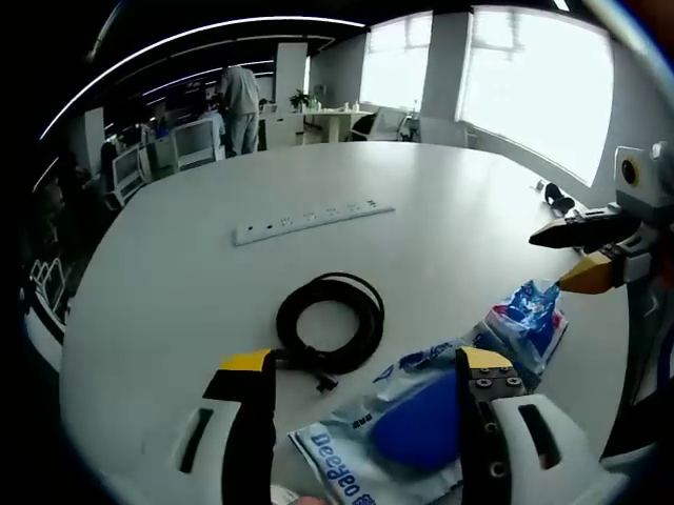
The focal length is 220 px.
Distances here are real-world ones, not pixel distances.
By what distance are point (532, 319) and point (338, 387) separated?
0.23 metres

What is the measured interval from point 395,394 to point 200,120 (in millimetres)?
2097

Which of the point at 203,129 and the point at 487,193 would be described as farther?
the point at 203,129

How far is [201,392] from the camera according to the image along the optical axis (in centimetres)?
13.9

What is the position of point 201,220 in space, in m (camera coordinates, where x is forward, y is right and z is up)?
(0.349, -0.303, 0.074)

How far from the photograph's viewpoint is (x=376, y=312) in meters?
0.22

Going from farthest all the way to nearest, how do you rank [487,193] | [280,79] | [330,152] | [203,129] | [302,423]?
[280,79] → [203,129] → [330,152] → [487,193] → [302,423]

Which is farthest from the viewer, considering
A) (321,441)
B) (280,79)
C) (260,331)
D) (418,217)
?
(280,79)

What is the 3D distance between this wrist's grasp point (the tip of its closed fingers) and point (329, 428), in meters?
0.08

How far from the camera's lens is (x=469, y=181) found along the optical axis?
630mm

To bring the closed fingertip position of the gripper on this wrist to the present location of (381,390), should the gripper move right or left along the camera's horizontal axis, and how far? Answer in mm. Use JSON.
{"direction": "right", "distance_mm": 21}

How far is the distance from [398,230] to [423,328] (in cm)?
18.2

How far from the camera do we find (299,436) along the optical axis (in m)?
0.12

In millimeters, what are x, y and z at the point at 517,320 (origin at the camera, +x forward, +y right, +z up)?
(213, 192, -75)

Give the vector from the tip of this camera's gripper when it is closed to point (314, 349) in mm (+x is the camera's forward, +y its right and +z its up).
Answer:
(57, -36, -29)

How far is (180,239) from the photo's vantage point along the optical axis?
302mm

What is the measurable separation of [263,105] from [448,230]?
4.85 meters

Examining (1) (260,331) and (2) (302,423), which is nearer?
(2) (302,423)

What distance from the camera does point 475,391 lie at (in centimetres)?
7.1

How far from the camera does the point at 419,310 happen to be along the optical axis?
0.24 m

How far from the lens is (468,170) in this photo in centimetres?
73.7

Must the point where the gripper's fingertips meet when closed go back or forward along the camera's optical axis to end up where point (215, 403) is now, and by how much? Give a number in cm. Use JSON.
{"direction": "back", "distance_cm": 7.2}

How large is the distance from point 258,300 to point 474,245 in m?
0.34

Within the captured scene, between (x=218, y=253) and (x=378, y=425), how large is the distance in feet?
0.99

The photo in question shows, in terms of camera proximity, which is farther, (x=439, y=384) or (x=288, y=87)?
(x=288, y=87)

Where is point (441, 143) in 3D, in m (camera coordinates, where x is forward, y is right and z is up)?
(1.269, 0.551, 0.764)

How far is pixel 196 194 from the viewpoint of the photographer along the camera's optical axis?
44.0 cm
